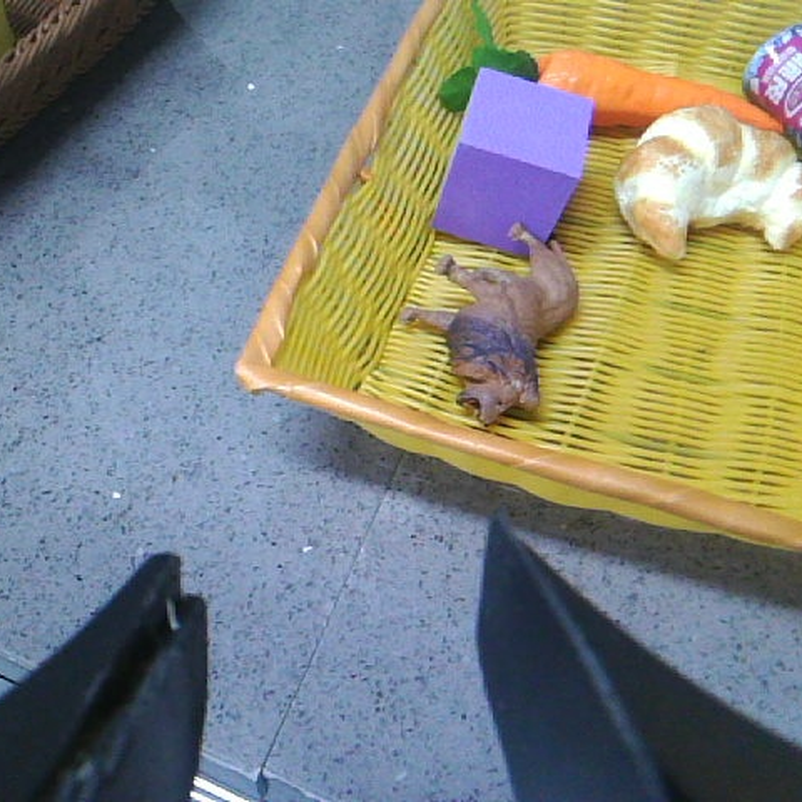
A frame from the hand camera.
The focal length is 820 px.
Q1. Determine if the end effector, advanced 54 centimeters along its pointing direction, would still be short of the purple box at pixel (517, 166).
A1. Nope

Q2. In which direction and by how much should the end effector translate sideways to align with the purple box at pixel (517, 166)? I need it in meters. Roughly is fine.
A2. Right: 0.09 meters

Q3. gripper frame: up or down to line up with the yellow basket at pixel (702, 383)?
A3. Down

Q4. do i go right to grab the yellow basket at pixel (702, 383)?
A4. Yep

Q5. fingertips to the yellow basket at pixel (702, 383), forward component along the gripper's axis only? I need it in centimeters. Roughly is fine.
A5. 26 centimeters

